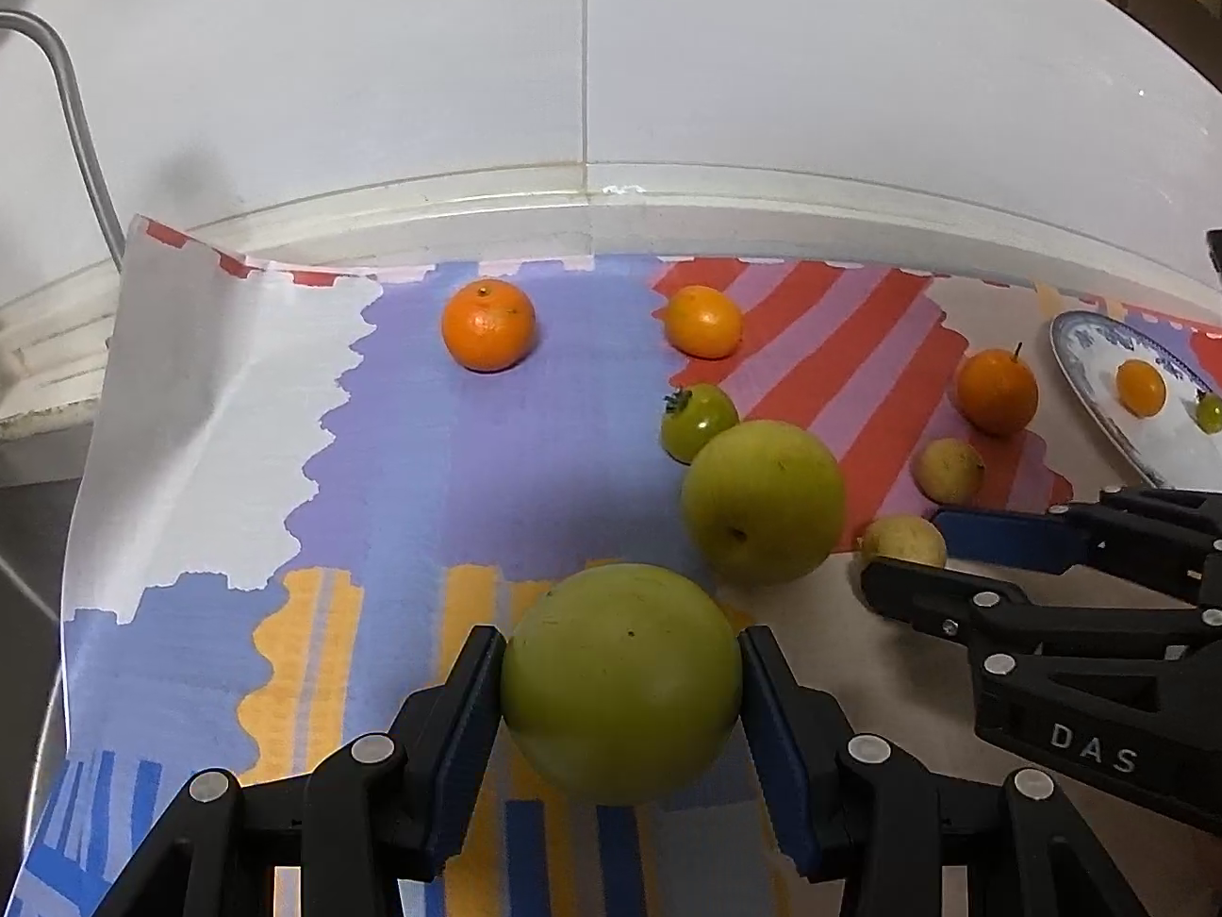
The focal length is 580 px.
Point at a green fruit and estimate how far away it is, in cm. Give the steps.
Pixel: (701, 410)
Edge pixels: (661, 443), (723, 392)
Size in the image = sqrt((723 - 661)^2 + (443 - 392)^2) = 80 px
Physical size: about 2.8 cm
Distance = focal length * physical size / size in the image = 580 * 2.8 / 80 = 20.3 cm
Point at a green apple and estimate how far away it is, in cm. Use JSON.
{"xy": [765, 491], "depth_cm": 14.7}
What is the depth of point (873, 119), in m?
0.250
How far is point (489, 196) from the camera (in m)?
0.272
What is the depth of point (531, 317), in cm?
23.6
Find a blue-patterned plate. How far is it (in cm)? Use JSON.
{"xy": [1079, 346], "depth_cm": 27.5}
